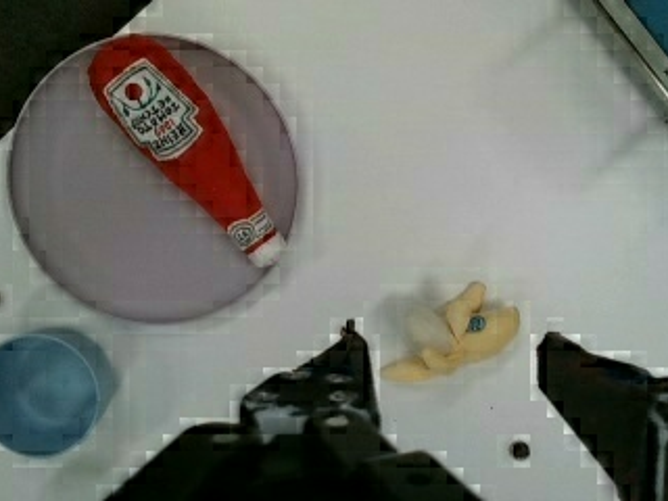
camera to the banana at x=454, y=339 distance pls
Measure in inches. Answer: Roughly 22.1in from the viewpoint.
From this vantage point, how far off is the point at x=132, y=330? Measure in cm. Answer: Close to 57.6cm.
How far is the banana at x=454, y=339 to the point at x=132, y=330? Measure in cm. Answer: My estimate is 28.5cm.
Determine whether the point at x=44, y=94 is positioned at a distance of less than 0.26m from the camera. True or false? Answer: false
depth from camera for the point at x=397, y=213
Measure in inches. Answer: About 23.0in from the camera.
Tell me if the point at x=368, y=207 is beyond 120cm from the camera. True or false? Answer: false
